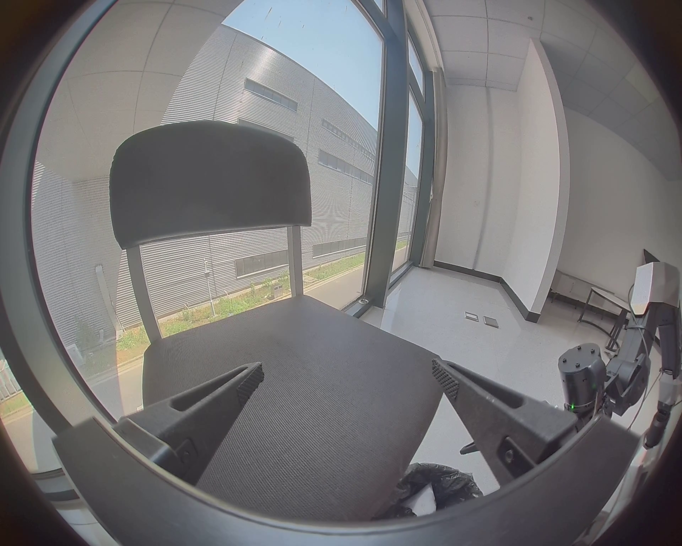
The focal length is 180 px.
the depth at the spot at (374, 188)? around 1.124 metres
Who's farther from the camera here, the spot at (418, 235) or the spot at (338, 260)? the spot at (418, 235)
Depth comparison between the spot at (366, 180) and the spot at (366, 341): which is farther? the spot at (366, 180)
